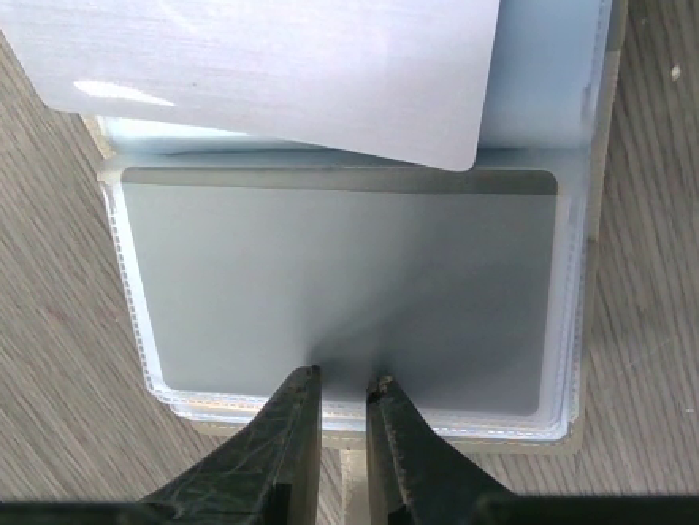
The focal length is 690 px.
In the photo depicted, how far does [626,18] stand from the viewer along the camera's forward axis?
12.1cm

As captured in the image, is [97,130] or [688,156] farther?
[97,130]

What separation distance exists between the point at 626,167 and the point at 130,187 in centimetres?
9.8

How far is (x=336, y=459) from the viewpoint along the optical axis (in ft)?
0.613

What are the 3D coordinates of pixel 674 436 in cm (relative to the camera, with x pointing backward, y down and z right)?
(-16.1, 4.2, 7.8)

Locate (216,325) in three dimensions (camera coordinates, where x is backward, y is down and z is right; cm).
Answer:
(-14.8, 1.4, -2.9)

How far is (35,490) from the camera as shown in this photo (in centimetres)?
22.2

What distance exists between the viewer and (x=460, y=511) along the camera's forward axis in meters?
0.076

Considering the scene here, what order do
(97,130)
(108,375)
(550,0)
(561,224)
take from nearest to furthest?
(550,0)
(561,224)
(97,130)
(108,375)

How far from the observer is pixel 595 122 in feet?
0.380

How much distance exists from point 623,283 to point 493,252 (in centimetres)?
3.6

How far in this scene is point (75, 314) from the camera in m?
0.182

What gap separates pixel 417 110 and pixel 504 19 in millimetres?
19

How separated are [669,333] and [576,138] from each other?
2.29 inches

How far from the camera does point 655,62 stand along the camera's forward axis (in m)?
0.125

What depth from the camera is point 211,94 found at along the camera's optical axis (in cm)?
11.6

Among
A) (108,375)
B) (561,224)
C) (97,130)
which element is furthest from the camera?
(108,375)

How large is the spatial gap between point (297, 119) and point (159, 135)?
0.106 ft

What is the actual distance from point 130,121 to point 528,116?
0.073 metres

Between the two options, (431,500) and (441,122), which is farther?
(441,122)

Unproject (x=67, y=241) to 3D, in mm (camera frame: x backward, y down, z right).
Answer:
(-171, -5, -70)

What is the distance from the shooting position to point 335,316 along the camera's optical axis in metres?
0.141

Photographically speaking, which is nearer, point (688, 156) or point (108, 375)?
point (688, 156)
